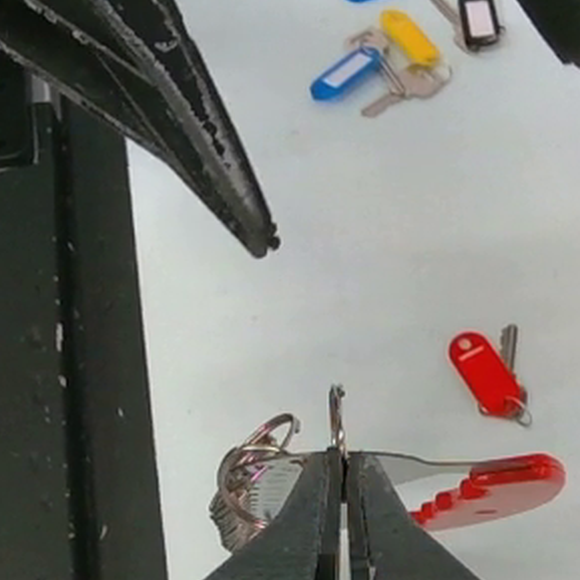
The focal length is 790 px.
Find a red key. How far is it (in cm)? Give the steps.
Pixel: (496, 390)
Edge pixels: (460, 333), (513, 416)
Span in pixels = √((513 - 460)² + (416 - 333)²) = 98 px
Real span ≈ 5.0 cm
Distance = focal length × real span / span in pixels = 790 × 5.0 / 98 = 40.3 cm
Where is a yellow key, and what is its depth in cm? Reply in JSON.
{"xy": [394, 23], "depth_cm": 47.2}
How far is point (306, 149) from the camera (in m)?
0.447
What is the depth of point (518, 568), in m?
0.367
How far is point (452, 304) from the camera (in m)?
0.414
